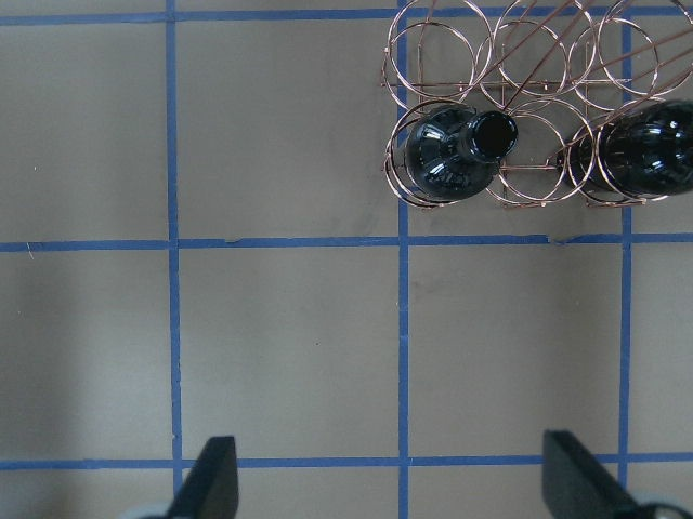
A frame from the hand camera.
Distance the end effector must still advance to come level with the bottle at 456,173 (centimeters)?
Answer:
The axial distance from the jaws to the bottle at 456,173 is 20.5cm.
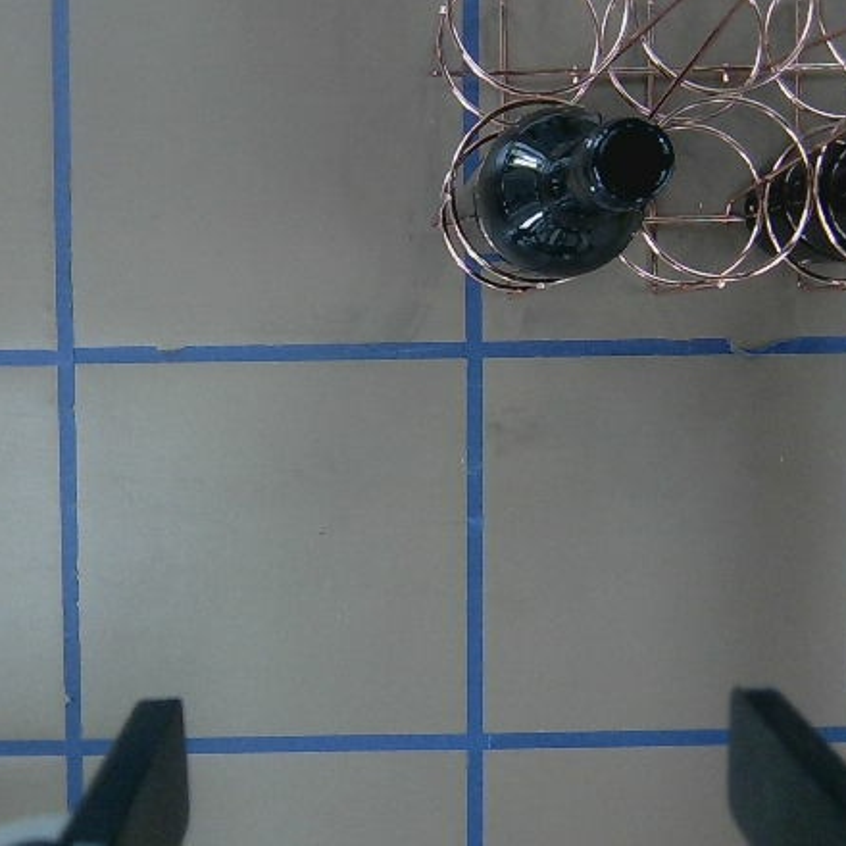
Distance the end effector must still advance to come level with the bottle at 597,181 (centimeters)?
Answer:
The axial distance from the jaws to the bottle at 597,181 is 13.3cm.
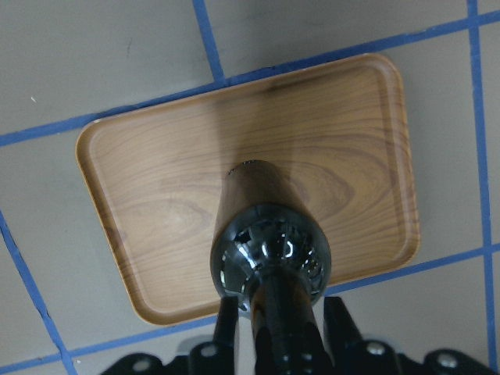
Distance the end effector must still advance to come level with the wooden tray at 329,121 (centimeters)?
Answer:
The axial distance from the jaws to the wooden tray at 329,121 is 20.3cm.
